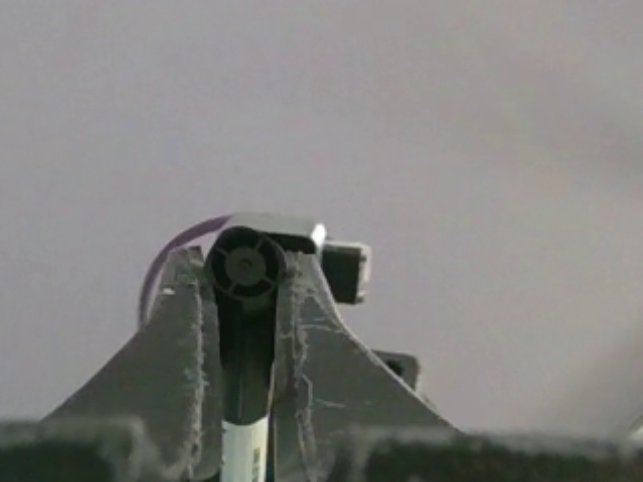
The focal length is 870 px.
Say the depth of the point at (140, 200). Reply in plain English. From where the picture was taken, the point at (140, 200) is about 82.0 cm away.
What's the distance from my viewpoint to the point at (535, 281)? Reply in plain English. The point at (535, 281) sits 90.1 cm from the camera.
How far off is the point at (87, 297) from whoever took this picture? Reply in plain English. In this image, the depth of the point at (87, 297) is roughly 81.2 cm.
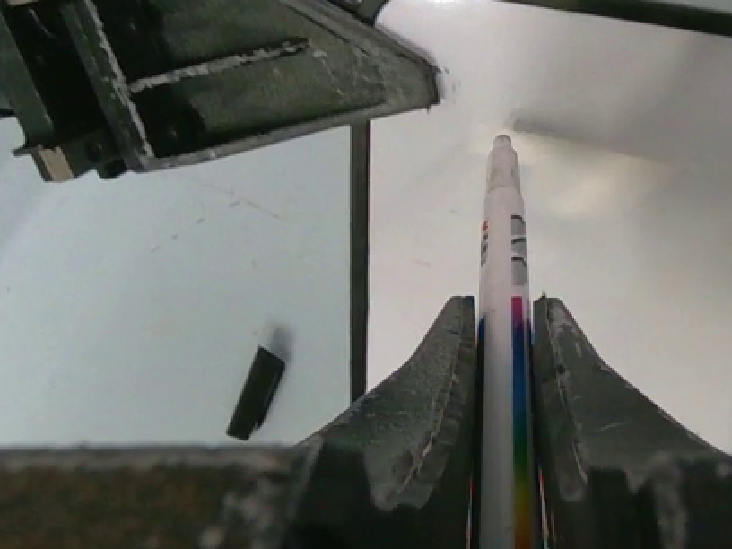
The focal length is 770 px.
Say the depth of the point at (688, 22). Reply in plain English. From where the picture was taken, the point at (688, 22) is about 18.6 cm away.
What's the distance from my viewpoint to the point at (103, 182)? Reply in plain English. The point at (103, 182) sits 43.3 cm from the camera.
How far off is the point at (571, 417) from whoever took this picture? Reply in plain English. In this image, the depth of the point at (571, 417) is roughly 8.6 cm.
